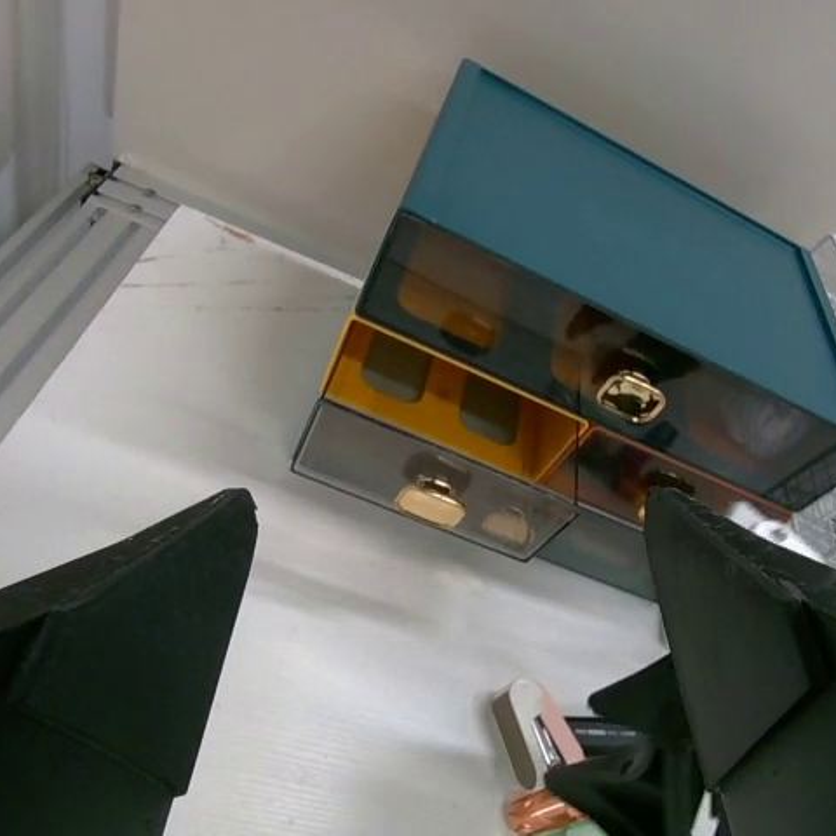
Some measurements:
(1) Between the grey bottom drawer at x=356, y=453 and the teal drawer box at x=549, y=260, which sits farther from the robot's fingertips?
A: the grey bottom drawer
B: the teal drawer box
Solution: A
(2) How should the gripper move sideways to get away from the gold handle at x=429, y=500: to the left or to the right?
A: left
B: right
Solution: B
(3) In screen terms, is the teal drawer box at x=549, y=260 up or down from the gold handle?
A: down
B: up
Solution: B
